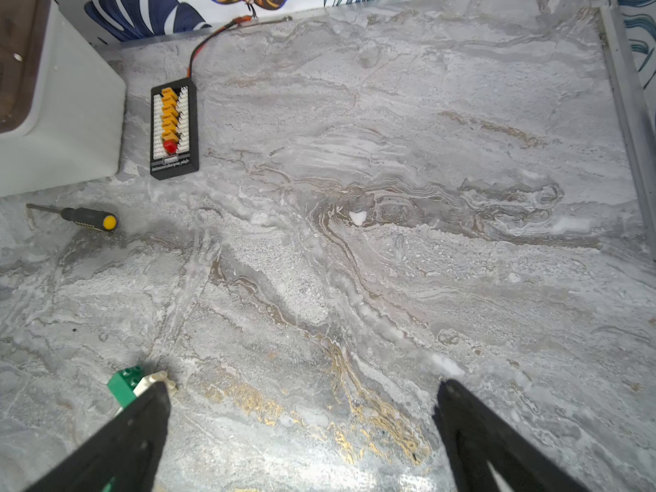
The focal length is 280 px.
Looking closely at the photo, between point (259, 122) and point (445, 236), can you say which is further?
point (259, 122)

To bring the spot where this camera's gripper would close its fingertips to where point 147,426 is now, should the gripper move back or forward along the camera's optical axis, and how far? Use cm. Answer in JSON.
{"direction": "back", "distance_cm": 1.8}

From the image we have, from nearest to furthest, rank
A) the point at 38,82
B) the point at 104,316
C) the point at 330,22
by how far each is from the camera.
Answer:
the point at 38,82 → the point at 104,316 → the point at 330,22

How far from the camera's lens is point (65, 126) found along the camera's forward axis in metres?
0.316

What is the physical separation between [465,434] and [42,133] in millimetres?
461

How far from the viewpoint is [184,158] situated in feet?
1.224

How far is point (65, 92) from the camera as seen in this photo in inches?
12.53

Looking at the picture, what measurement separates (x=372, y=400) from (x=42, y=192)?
1.885 feet

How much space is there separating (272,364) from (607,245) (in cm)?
38.3

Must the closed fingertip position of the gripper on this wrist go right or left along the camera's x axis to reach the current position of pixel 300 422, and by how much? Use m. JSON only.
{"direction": "left", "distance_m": 0.025}

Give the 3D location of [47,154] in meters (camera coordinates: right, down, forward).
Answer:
(-0.360, -0.109, 0.323)

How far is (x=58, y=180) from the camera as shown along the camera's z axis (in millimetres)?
386

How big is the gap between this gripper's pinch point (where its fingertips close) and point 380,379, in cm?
23.7

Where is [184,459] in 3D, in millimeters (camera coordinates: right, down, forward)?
(-167, 230, 310)

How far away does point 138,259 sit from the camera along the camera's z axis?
0.369m

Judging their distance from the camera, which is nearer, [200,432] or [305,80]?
[200,432]

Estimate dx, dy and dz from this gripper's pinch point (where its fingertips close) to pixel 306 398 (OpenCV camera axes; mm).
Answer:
(-18, 110, 214)

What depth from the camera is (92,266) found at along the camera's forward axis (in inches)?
14.75

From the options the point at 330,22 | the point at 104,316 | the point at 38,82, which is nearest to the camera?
the point at 38,82

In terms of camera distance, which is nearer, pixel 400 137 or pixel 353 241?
pixel 353 241

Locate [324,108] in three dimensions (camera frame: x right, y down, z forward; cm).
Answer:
(-0.6, -18.2, 38.6)

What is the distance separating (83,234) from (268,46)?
39.2 centimetres

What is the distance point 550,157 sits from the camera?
0.339m

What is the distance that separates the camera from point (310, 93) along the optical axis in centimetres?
39.3

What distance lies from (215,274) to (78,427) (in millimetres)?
248

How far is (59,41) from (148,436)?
0.471 m

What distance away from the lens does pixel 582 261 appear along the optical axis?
31.3 centimetres
